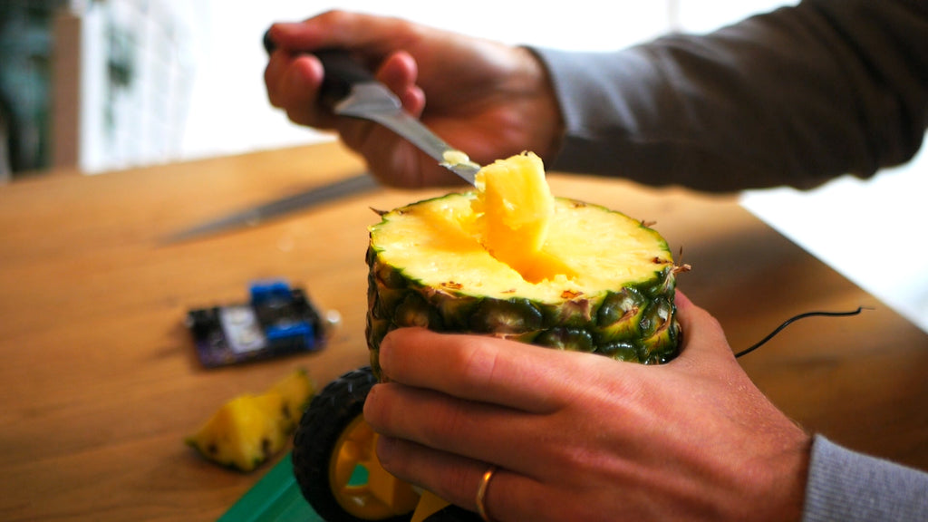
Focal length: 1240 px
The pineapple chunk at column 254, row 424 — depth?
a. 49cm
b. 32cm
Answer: a.
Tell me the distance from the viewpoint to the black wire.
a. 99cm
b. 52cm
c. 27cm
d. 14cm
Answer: b.
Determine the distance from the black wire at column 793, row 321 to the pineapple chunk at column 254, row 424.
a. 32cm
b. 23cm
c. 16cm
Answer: b.
